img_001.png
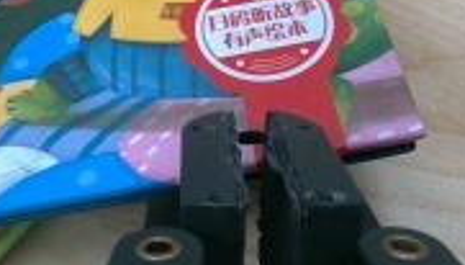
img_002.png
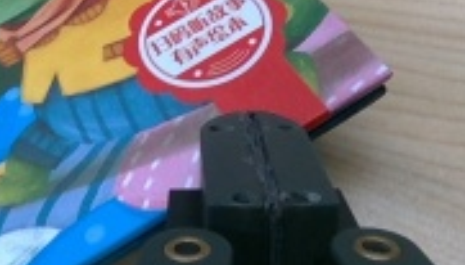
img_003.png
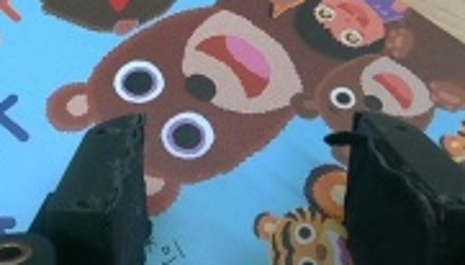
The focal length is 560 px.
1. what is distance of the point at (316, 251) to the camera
~106 millimetres.
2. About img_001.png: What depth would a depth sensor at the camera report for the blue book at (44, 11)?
~131 millimetres.
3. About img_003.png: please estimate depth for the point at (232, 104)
~123 millimetres.
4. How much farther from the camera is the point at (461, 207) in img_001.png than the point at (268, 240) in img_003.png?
22 millimetres.
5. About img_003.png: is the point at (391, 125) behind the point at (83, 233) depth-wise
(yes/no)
Yes.
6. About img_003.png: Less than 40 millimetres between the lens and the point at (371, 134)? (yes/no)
No.
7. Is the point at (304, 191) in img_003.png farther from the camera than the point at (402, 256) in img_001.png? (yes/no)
Yes.
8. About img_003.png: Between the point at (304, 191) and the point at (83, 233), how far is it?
~55 millimetres.
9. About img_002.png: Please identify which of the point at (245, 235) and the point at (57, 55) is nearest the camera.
The point at (245, 235).
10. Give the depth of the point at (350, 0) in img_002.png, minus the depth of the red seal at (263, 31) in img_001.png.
38 millimetres.
